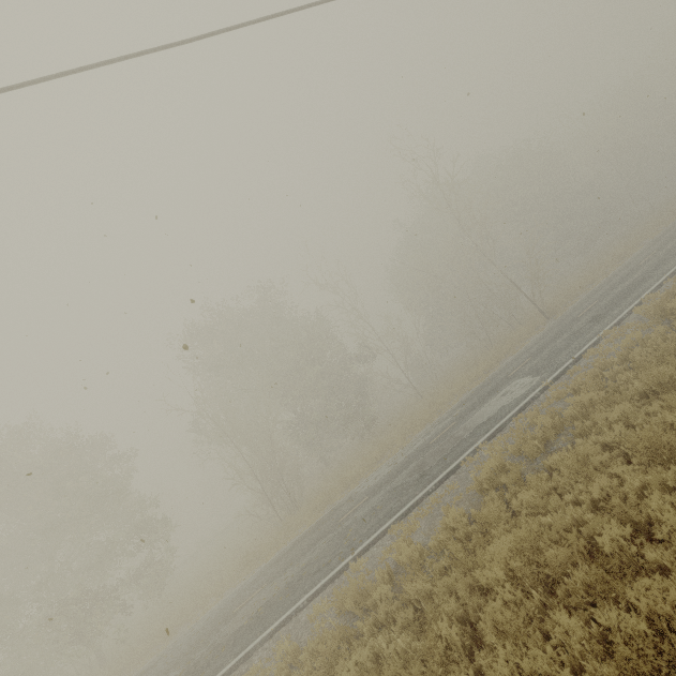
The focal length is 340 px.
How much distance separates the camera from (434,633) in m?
5.08

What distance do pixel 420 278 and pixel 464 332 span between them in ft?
20.2

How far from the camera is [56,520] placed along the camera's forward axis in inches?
803

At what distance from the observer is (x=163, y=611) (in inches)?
868

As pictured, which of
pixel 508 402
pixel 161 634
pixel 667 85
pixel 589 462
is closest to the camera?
pixel 589 462

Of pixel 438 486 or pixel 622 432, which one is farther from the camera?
pixel 438 486

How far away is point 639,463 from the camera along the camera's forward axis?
608 cm

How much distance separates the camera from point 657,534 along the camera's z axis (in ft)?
14.9

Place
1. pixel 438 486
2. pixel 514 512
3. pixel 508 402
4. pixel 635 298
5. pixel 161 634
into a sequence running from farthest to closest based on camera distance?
1. pixel 161 634
2. pixel 635 298
3. pixel 508 402
4. pixel 438 486
5. pixel 514 512

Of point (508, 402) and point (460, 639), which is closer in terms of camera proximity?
point (460, 639)

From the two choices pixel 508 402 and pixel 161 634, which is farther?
pixel 161 634

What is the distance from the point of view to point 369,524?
11540 millimetres

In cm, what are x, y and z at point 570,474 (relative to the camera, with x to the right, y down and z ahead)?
(452, 265, 669)

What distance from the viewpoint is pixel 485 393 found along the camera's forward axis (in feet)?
52.8

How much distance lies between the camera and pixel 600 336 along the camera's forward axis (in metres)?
12.8

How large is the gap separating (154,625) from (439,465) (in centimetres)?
2192

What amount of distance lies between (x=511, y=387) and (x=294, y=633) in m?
11.4

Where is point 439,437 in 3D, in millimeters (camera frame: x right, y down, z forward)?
(4375, 4290, 14782)
